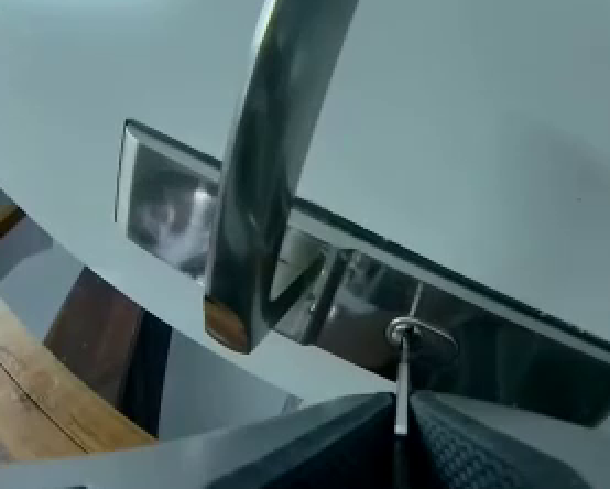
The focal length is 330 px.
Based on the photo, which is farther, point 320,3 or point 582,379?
point 582,379

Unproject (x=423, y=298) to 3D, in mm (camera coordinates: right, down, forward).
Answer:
(57, 27, 155)

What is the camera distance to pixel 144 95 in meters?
0.190

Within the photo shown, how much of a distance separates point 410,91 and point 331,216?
0.231ft

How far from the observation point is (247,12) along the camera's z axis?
14.7 cm

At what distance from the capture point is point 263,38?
7.4 cm

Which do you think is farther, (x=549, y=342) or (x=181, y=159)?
(x=181, y=159)

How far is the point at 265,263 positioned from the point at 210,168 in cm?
9.0

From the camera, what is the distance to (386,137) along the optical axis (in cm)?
14.1

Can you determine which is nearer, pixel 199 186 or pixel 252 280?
pixel 252 280

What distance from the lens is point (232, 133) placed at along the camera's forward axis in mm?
86

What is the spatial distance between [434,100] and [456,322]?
0.108m

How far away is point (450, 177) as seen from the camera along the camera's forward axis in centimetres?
13.5

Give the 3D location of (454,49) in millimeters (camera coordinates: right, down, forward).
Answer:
(58, -82, 115)

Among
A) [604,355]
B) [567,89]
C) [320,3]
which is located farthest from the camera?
[604,355]

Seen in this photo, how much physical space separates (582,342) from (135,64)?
0.299m

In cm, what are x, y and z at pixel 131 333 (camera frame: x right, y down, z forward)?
(-41.5, 20.6, 77.4)

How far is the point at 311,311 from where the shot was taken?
182 mm

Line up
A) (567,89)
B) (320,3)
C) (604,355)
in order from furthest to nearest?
(604,355)
(567,89)
(320,3)

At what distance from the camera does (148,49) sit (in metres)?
0.179

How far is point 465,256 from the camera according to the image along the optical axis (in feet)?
0.473

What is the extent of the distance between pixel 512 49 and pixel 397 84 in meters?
0.051

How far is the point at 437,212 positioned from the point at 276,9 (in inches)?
4.25
